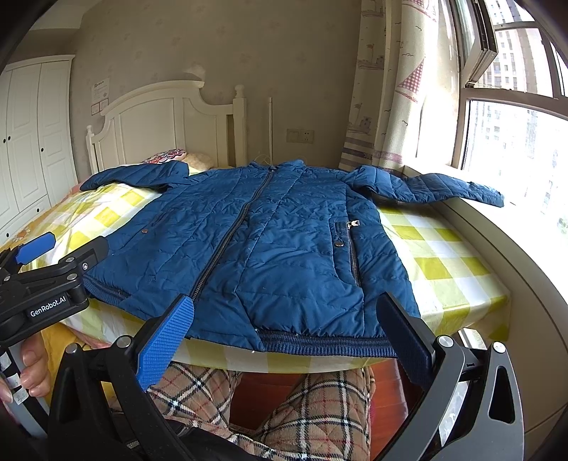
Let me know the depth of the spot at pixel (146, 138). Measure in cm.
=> Looks like 125.3cm.
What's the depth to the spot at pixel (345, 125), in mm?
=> 1240mm or so.
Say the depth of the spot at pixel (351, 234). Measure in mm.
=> Looks like 336mm.
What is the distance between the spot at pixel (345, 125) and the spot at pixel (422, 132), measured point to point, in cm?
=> Just about 56.5cm.
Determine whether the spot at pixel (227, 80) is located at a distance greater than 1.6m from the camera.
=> no
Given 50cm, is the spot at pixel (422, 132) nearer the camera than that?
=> no
